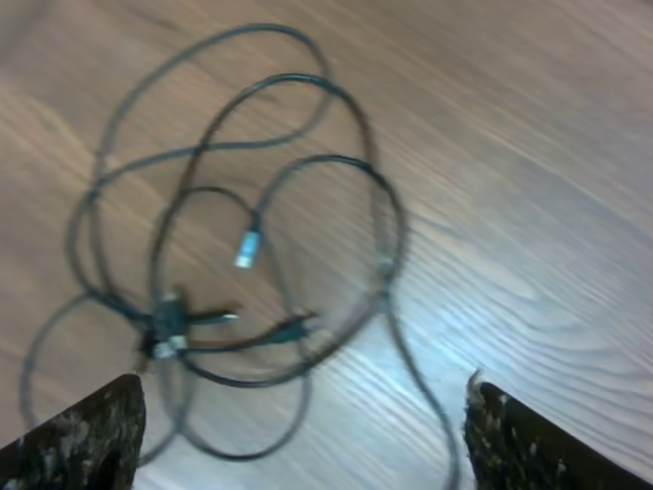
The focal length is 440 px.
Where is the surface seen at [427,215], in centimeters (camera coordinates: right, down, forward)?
(8.1, -2.3, 35.7)

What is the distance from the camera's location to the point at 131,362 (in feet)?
1.11

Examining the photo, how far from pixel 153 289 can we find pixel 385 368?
192 millimetres

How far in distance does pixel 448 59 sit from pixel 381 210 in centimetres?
14.2

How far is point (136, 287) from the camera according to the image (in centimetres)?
34.5

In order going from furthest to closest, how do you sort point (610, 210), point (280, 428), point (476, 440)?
point (610, 210) > point (280, 428) > point (476, 440)

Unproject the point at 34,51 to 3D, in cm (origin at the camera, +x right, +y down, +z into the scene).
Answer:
(-25.0, -16.6, 36.7)

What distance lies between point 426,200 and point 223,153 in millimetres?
169

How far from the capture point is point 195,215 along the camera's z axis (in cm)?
35.3

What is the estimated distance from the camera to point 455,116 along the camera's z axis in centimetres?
36.7

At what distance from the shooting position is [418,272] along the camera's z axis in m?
0.35

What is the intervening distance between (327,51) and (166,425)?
1.076 ft

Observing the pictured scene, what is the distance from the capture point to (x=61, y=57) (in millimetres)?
367

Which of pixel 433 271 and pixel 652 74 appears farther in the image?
pixel 652 74

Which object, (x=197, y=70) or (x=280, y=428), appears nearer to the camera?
(x=280, y=428)

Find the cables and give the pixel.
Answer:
[249,249]

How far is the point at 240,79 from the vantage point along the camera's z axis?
1.205 ft

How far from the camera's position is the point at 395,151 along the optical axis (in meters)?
0.36
